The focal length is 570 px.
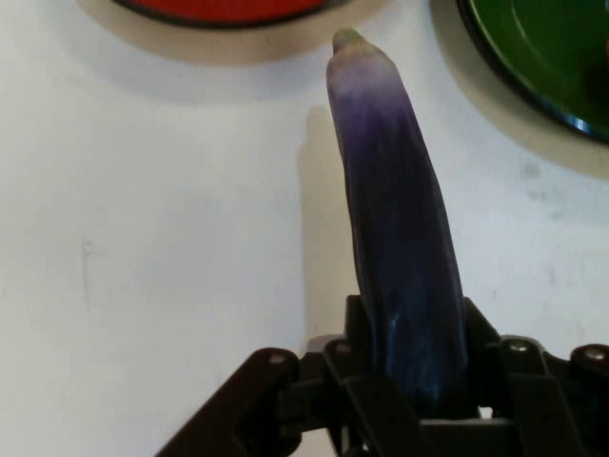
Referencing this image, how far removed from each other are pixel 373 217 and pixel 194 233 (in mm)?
168

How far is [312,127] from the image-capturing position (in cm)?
31.5

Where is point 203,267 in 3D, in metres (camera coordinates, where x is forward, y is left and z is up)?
(0.308, 0.055, -0.021)

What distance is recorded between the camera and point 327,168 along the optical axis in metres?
0.309

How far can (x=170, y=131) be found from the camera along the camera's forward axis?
32.4cm

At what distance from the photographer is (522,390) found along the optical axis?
11.0cm

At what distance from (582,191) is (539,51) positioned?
76 mm

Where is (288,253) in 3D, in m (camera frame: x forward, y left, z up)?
(0.304, 0.009, -0.014)

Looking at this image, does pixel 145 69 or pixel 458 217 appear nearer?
pixel 458 217

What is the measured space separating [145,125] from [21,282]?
11.0 cm

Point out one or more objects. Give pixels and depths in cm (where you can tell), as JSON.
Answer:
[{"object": "eggplant", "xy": [399, 248], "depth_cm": 16.0}, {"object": "red plate", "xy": [229, 9]}]

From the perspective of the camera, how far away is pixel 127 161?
1.062 feet

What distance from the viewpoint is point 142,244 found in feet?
1.030

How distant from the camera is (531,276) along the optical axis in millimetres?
287

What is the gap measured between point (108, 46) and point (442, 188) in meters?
0.208

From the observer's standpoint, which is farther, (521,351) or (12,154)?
(12,154)

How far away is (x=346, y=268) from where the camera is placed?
299 mm

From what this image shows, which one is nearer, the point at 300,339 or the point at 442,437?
the point at 442,437
